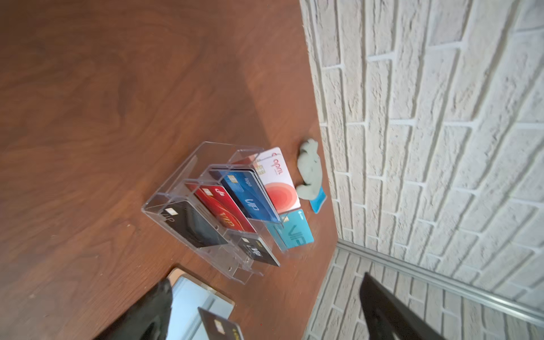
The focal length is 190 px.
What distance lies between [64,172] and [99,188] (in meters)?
0.026

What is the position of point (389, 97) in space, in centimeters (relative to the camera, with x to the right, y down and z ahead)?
(26.3, -15.9, 40.7)

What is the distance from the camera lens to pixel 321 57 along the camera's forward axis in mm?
420

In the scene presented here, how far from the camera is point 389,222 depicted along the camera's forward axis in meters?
0.648

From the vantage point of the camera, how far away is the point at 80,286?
0.174 meters

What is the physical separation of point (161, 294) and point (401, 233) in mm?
771

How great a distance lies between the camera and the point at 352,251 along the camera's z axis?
0.870 m

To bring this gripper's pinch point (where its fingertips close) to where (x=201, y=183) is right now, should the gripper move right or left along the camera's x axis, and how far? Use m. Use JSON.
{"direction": "left", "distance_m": 0.067}

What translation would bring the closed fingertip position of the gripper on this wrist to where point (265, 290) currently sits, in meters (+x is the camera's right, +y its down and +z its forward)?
(-0.003, 0.192, 0.343)

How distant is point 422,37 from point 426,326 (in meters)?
0.432

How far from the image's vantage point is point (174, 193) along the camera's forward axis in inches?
7.90

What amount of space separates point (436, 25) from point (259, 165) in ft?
1.222

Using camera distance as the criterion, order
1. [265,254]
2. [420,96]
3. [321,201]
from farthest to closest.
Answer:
1. [321,201]
2. [420,96]
3. [265,254]

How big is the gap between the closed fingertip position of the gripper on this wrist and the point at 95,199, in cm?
17.7

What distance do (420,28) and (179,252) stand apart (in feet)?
1.634

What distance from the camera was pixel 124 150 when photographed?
18.4cm

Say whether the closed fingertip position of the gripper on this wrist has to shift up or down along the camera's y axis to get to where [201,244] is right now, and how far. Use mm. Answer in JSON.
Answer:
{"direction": "down", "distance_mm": 31}

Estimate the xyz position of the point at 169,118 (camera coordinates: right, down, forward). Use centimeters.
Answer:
(-10.9, -6.1, 21.2)

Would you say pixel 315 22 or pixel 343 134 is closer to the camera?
pixel 315 22

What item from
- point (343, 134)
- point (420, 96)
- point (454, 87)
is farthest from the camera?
point (343, 134)

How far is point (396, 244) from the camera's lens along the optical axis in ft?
2.296

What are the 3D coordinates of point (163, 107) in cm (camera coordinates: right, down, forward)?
(-11.2, -7.0, 20.6)

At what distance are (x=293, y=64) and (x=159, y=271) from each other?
399 mm

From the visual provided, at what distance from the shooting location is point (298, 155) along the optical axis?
0.461 metres

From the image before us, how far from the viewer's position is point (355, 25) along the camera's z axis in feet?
1.171

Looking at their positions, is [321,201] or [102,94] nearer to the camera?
[102,94]

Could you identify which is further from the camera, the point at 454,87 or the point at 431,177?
the point at 431,177
